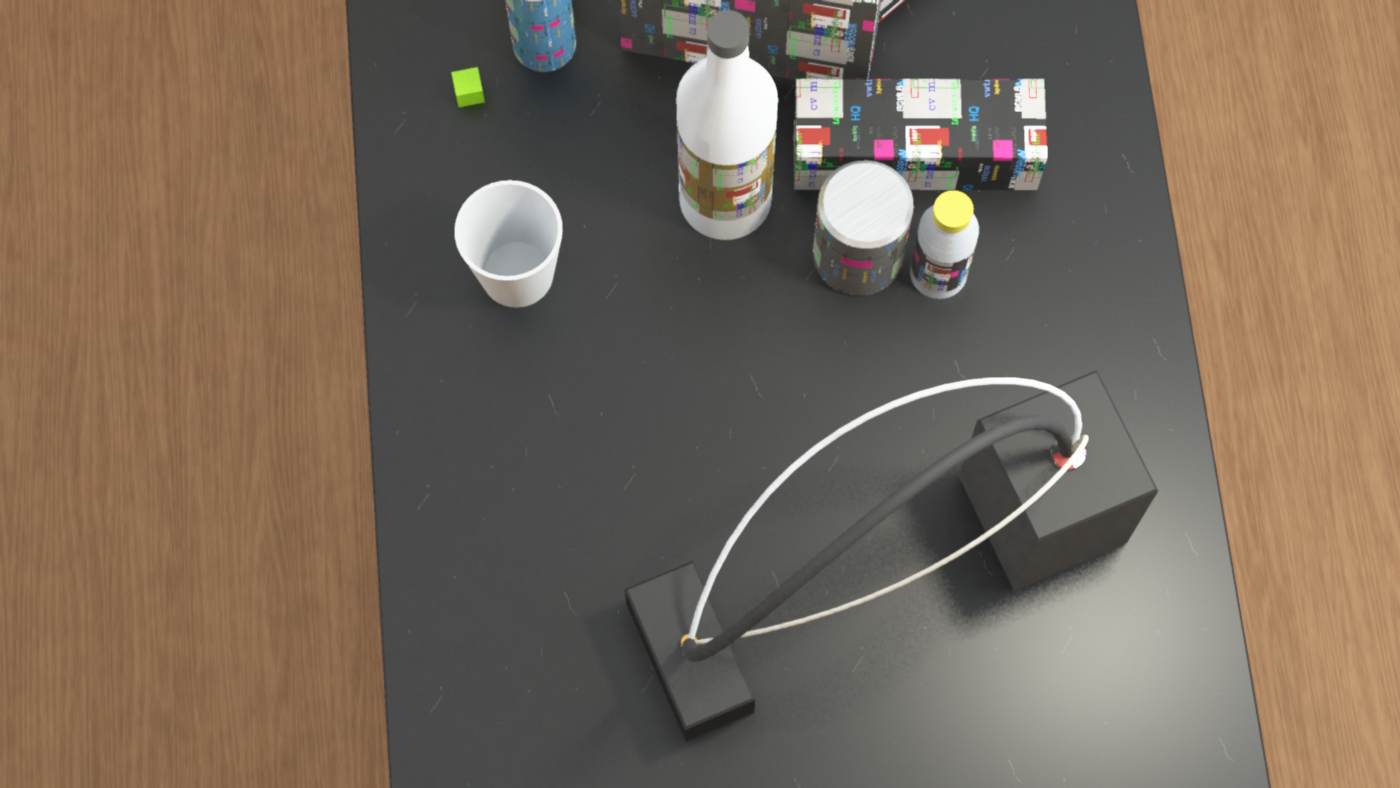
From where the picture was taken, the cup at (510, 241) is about 203 cm away.
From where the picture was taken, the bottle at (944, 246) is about 192 cm away.
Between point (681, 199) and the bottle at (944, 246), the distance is 23 cm.
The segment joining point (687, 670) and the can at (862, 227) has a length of 37 cm.
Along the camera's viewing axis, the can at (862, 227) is 192 cm out.
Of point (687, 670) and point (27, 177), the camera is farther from point (27, 177).
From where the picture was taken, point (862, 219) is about 192 cm away.
